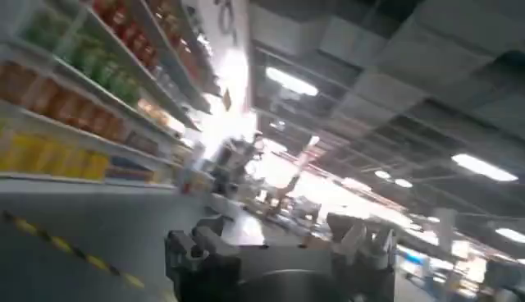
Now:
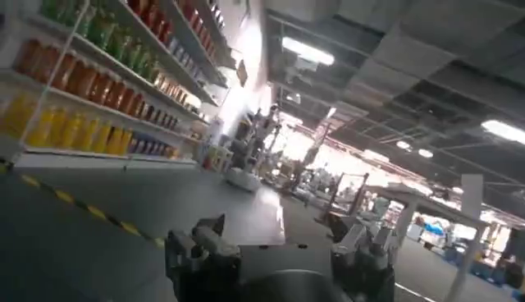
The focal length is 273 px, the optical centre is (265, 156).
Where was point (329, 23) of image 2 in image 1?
[312, 57]
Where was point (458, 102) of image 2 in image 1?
[432, 136]
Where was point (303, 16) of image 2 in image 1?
[288, 49]
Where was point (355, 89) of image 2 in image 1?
[337, 119]
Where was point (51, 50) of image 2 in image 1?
[30, 73]
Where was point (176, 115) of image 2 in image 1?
[158, 140]
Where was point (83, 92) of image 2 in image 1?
[60, 115]
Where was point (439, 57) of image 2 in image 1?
[413, 94]
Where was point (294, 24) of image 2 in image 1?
[279, 56]
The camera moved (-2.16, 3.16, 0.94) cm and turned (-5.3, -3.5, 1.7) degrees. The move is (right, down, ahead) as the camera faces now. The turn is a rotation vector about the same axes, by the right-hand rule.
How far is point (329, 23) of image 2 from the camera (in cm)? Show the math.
Match in image 1: (312, 57)
Lens distortion: small
With the camera's turn undone = (312, 57) rotated by (5.3, 3.5, -1.7) degrees = (328, 24)
Disparity in x = 328 - 329 = -1 px, too small to triangulate
Depth ≈ 517.1 cm
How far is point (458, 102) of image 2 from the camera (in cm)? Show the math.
Match in image 1: (432, 136)
Lens distortion: small
With the camera's turn undone = (432, 136) rotated by (5.3, 3.5, -1.7) degrees = (457, 104)
Disparity in y = 104 - 102 = 2 px, too small to triangulate
Depth ≈ 525.3 cm
